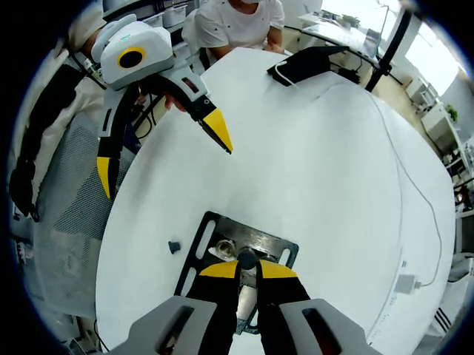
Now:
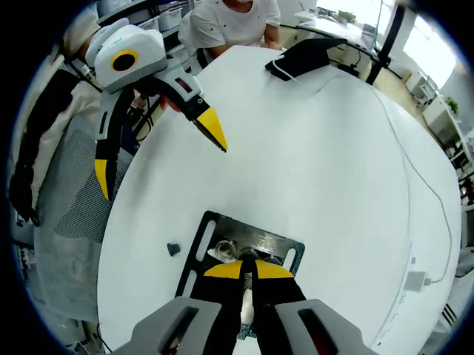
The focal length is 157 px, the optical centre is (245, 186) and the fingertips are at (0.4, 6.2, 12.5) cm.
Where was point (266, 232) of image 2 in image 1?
[263, 233]
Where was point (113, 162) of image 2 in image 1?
[116, 160]
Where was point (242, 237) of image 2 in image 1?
[240, 236]
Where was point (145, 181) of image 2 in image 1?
[147, 180]
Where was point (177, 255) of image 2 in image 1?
[178, 253]
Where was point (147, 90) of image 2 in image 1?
[152, 89]
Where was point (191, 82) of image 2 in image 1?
[198, 82]
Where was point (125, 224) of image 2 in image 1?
[126, 222]
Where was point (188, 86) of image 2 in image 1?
[195, 87]
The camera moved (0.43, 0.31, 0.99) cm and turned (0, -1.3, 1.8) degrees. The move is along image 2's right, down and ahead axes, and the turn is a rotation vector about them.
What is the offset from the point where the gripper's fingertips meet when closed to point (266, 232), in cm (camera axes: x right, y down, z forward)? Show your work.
In image 1: (263, 233)
Lens distortion: small
With the camera's turn undone = (263, 233) rotated by (0, 1.3, -1.8) degrees = (268, 232)
Disparity in x = 268 − 266 = 2 px, too small to triangulate
Depth by eye ≈ 15.3 cm
Right of the camera ≈ 2.2 cm
Down from the camera ≈ 4.6 cm
Offset = (right, down, depth) − fingertips = (2.2, 4.6, 15.3) − (0.4, 6.2, 12.5) = (1.8, -1.6, 2.8) cm
Would closing now pinch that exact spot? no
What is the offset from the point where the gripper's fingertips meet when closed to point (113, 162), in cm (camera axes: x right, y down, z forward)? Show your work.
In image 1: (116, 160)
Lens distortion: too large to triangulate
Depth by eye ≈ 13.6 cm
Right of the camera ≈ -15.6 cm
Down from the camera ≈ -2.9 cm
Offset = (right, down, depth) − fingertips = (-15.6, -2.9, 13.6) − (0.4, 6.2, 12.5) = (-16.0, -9.1, 1.1) cm
Would closing now pinch that exact spot? no
